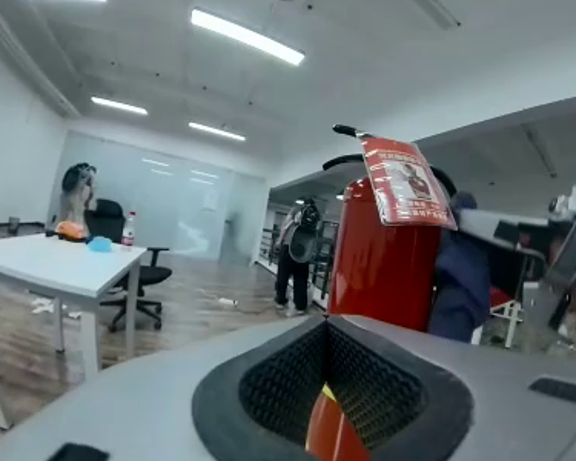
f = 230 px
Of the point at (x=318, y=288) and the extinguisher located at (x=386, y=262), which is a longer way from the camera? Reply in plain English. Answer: The point at (x=318, y=288) is more distant.
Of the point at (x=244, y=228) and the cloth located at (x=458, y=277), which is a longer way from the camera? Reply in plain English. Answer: The point at (x=244, y=228) is more distant.
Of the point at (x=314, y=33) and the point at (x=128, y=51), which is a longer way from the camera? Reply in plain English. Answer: The point at (x=128, y=51) is more distant.
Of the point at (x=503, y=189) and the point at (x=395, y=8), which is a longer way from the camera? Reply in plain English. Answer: The point at (x=503, y=189) is more distant.
